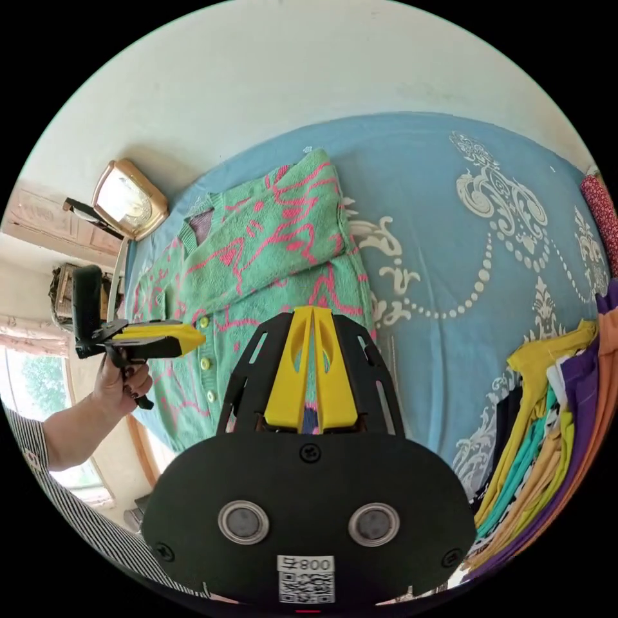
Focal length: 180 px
The surface at x=338, y=463 sits 1.7 inches from the camera.
Of the surface at x=409, y=264 and the surface at x=172, y=362, the more distant from the viewpoint is the surface at x=172, y=362.
From the lens, the surface at x=444, y=411 is about 9.0 inches away.
The z-distance from the camera to the surface at x=361, y=200 is 12.8 inches.
The camera is separated from the surface at x=376, y=165 by 12.5 inches.
The surface at x=290, y=302 appears at a camera distance of 13.0 inches.
